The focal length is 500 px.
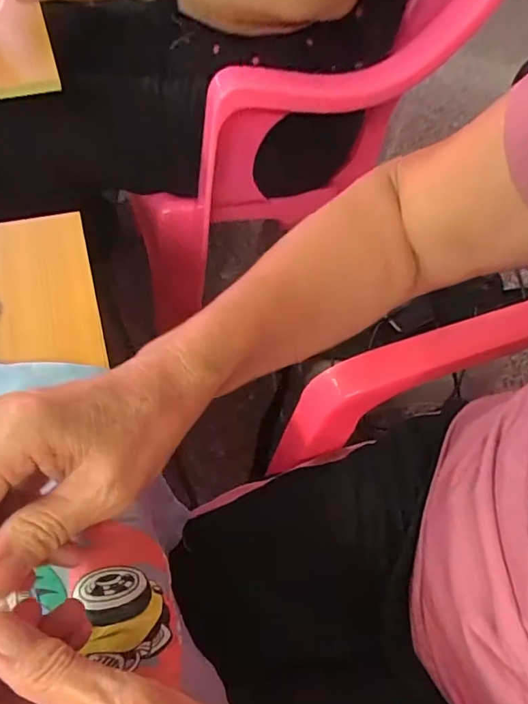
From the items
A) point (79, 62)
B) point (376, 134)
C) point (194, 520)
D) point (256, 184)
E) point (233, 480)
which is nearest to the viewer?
point (194, 520)

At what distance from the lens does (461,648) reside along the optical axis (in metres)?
0.30

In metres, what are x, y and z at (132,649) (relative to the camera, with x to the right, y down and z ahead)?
(-0.063, 0.144, 0.210)

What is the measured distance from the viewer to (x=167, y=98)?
74.9 centimetres

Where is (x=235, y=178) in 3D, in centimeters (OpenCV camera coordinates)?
(-5.3, -22.6, 76.3)

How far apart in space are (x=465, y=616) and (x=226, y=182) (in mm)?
623

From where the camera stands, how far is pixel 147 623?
0.22m

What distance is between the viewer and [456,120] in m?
1.81

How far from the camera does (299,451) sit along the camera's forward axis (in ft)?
1.54

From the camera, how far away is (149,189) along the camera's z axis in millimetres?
899

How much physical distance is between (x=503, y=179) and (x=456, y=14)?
49.7 cm

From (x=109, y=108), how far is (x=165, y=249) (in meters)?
0.23

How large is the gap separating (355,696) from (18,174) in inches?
33.32

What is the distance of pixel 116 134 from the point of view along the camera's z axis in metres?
0.78

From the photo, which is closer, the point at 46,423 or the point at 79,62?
the point at 46,423

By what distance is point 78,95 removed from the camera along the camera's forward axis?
703mm

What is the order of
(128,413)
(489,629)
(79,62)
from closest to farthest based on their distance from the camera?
(128,413), (489,629), (79,62)

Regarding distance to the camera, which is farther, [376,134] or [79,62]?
[376,134]

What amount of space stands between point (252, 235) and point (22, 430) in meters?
1.10

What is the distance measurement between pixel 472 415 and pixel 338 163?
558mm

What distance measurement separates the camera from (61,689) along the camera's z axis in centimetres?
14.7

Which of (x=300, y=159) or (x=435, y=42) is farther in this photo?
(x=300, y=159)

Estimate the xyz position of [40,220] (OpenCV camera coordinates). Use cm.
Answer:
(-18.7, -10.3, 41.3)
